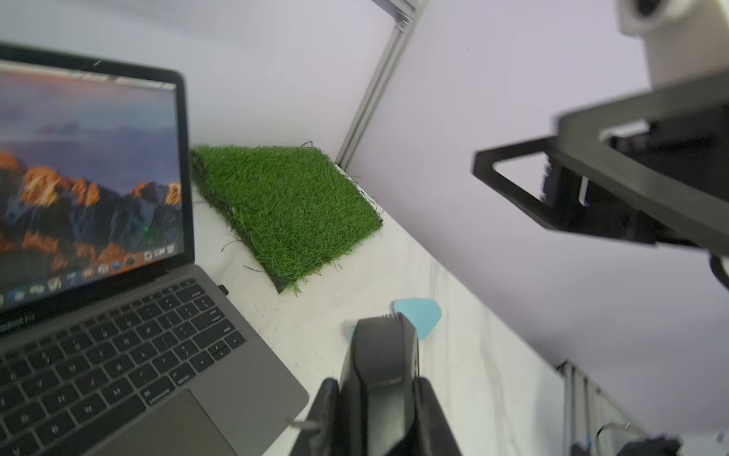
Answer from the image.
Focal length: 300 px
Tell me the distance from the viewpoint to the spot at pixel column 97, row 47. 366 millimeters
Which is closer to where the photo was taken from, the spot at pixel column 231, row 49 or the spot at pixel column 214, row 277? the spot at pixel column 214, row 277
Is the distance from the camera to the spot at pixel column 214, row 65 greater than the distance to the spot at pixel column 716, row 204? yes
Could you estimate how far the spot at pixel column 480, row 423 is from the camera? 414 millimeters
Camera distance of the spot at pixel column 525, row 455? 405 millimeters
Measure the straight-line distance from the spot at pixel column 525, row 455 to the spot at pixel column 214, row 65. 694 millimeters
